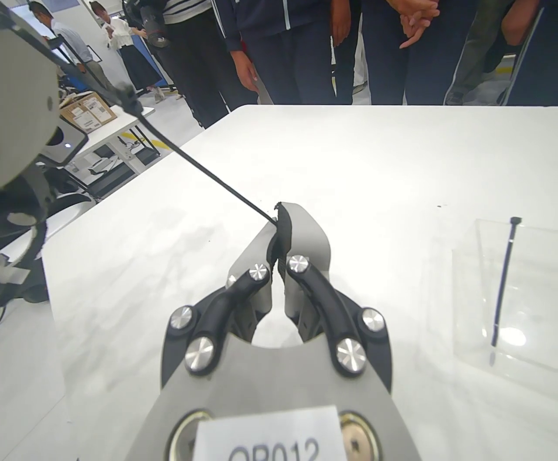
I'd like to know the distance between the tabletop at x=392, y=153 and point x=462, y=163. No need to be exact. Don't use digits.
=> Eighty-one millimetres
Which is the far one, the tabletop at x=392, y=153 or point x=132, y=220?
=> Point x=132, y=220
Depth reading at point x=318, y=170? No need to be exact. Don't use digits.
=> Two hundred ninety-eight millimetres
Check if point x=462, y=163 is closer to camera than point x=88, y=252. (yes/no)
=> Yes
How much distance separates the camera from point x=338, y=164? No need to be exact. Don't use digits.
=> Two hundred ninety-five millimetres
how much farther is point x=203, y=202 compared to point x=508, y=387
No need to be exact. Don't use digits.
=> One hundred ninety-eight millimetres
